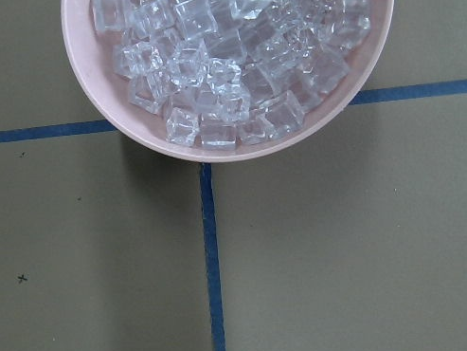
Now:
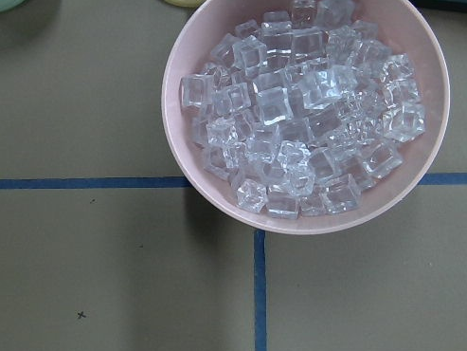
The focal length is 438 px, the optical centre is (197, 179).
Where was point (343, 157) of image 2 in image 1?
[281, 71]
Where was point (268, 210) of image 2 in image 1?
[203, 141]
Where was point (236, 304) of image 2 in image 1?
[185, 252]
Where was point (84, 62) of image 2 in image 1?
[0, 0]
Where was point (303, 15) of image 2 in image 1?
out of view
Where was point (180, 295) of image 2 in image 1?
[125, 247]
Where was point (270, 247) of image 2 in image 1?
[217, 186]
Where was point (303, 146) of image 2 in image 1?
[234, 63]
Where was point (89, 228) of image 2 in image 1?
[22, 184]
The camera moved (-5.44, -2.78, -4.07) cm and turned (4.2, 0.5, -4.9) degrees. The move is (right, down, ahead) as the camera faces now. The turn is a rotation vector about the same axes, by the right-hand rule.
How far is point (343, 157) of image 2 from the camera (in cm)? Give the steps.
Match in image 1: (281, 71)
Lens distortion: small
Corrected for the turn = (281, 71) rotated by (-4.2, -0.5, 4.9) degrees = (283, 112)
Disparity in x = 283 − 343 = -60 px
Pixels from centre = 283 − 197 = 86 px
Depth = (focal length × move right − pixels from centre × move ahead) / disparity = (438 × (-5.44) − 86 × (-4.07)) / (-60) = (-2382.72 − (-350.02)) / (-60) = -2032.7 / (-60) = 33.9 cm
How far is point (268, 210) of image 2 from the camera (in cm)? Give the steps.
Match in image 1: (203, 141)
Lens distortion: small
Corrected for the turn = (203, 141) rotated by (-4.2, -0.5, 4.9) degrees = (201, 174)
Disparity in x = 201 − 268 = -67 px
Pixels from centre = 201 − 197 = 4 px
Depth = (focal length × move right − pixels from centre × move ahead) / disparity = (438 × (-5.44) − 4 × (-4.07)) / (-67) = (-2382.72 − (-16.28)) / (-67) = -2366.44 / (-67) = 35.3 cm
